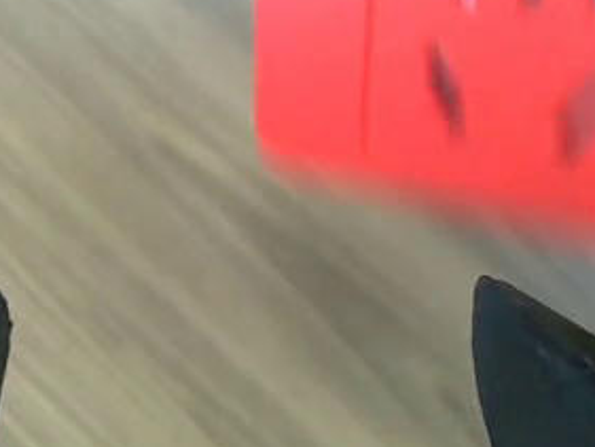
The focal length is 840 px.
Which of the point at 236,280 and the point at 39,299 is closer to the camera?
the point at 236,280

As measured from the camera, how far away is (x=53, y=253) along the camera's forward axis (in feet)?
0.861

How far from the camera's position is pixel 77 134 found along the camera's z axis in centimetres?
23.6

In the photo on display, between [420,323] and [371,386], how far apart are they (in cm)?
2.7

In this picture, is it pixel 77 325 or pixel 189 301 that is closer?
pixel 189 301

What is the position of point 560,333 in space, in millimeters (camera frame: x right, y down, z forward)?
(35, 15, 115)

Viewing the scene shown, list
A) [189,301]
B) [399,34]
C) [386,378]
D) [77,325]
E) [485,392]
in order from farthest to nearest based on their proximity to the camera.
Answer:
[77,325] → [189,301] → [386,378] → [485,392] → [399,34]

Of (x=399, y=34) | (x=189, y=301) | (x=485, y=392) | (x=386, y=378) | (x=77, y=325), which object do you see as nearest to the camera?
(x=399, y=34)

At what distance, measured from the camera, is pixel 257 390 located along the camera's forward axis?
0.244 meters

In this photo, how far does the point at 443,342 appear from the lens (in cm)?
20.6

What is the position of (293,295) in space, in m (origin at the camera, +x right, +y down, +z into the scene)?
(-0.001, 0.019, 0.223)

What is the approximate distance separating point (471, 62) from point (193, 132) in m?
0.141

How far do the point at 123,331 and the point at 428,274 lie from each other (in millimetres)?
107

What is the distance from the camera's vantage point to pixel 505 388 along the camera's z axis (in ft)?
0.423

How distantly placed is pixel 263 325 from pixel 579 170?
159 millimetres

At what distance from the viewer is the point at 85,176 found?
24.2 centimetres

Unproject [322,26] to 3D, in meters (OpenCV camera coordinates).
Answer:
(0.003, -0.021, 0.088)

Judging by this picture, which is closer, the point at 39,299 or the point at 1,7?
the point at 1,7

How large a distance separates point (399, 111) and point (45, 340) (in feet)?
0.734

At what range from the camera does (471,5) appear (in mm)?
80

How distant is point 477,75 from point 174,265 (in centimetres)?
16.8

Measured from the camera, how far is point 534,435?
0.115 meters

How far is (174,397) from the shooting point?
26.4 centimetres
